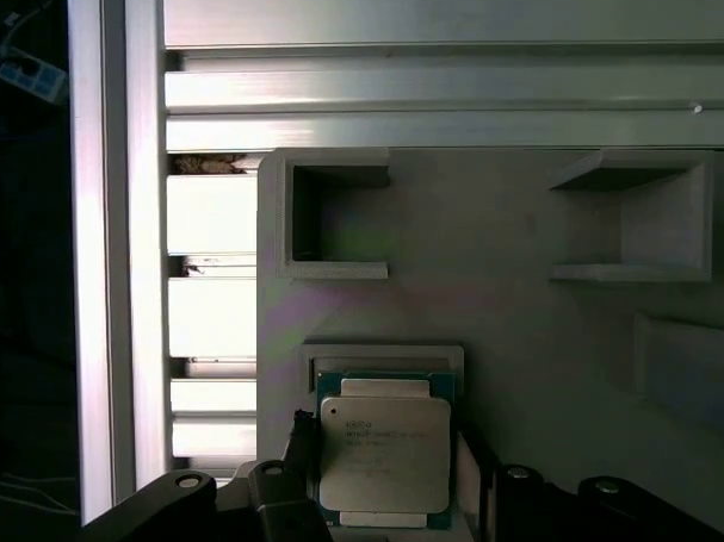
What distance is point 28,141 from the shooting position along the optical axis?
1.003 meters

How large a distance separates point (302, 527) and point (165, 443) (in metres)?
0.122

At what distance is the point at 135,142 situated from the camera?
0.182m

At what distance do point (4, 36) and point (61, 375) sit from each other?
0.742 meters

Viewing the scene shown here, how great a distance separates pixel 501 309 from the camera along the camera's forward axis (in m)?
0.174

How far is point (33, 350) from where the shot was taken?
1.016 metres

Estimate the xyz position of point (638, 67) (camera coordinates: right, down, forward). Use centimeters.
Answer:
(10.5, -7.7, 17.9)

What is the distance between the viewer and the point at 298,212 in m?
0.144

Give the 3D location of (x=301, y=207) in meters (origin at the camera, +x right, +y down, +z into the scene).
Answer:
(-0.019, -0.020, 0.148)

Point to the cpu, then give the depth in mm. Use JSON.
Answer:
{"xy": [382, 453], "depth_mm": 151}

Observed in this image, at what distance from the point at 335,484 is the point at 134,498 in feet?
0.234

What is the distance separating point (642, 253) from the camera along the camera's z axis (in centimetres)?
16.0

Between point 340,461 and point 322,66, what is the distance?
0.144 meters

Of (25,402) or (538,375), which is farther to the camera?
(25,402)

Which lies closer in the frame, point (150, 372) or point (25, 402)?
point (150, 372)

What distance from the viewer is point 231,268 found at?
185mm

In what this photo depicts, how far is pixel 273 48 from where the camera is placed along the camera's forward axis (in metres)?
0.180

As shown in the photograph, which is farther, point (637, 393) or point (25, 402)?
point (25, 402)
